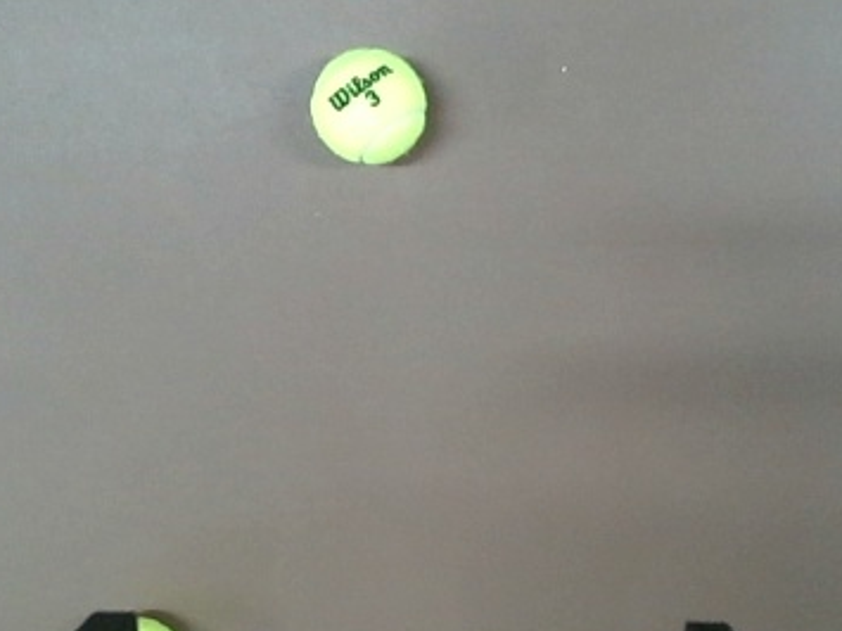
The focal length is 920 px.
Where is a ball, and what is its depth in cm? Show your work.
Position in the image: (371, 91)
Opposite edges: (311, 105), (425, 105)
Span in pixels = 425 - 311 = 114 px
Actual span: about 6.6 cm
Depth = focal length * actual span / span in pixels = 920 * 6.6 / 114 = 53.3 cm
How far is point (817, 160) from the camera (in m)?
0.590
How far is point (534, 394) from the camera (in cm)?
62.5
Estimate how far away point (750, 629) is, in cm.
66.0
